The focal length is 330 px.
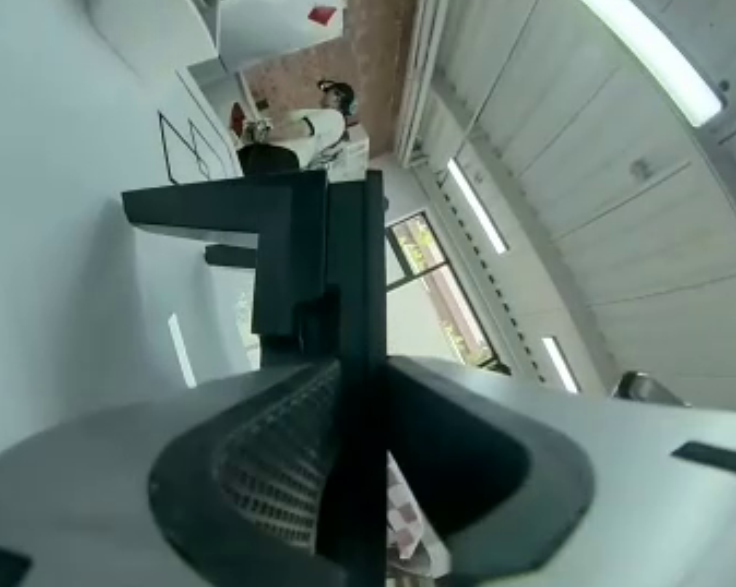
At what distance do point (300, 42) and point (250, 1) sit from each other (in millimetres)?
504

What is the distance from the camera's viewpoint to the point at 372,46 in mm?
2770

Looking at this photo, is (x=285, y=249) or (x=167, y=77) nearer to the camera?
(x=285, y=249)

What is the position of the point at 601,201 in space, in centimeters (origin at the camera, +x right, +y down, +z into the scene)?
(185.6, -61.5, 223.4)

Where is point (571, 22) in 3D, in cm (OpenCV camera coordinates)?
(144.1, -172.3, 152.2)

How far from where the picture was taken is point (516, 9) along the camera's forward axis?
6.005 feet

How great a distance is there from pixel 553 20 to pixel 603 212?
154.0cm

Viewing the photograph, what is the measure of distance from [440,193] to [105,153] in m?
5.208

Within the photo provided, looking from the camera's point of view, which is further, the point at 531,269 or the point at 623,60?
the point at 531,269

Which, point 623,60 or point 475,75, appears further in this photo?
point 475,75

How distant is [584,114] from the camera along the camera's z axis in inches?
75.96

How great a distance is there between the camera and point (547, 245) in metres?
3.081

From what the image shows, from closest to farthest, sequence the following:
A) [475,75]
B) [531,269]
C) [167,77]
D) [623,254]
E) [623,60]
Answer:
[167,77] → [623,60] → [623,254] → [475,75] → [531,269]

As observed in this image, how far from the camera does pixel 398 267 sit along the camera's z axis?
203.33 inches

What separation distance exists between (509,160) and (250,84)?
280.2 centimetres

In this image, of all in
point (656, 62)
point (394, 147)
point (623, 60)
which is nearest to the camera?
point (656, 62)

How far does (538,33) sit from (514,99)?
2.336 feet

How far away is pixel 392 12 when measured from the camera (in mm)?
2381

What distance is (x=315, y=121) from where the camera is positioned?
1807mm

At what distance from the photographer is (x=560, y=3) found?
1.482 metres

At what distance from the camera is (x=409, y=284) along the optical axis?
510.7 centimetres

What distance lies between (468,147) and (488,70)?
0.901 meters

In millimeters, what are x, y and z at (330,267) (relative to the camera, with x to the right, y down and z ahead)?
(-13, -9, 120)
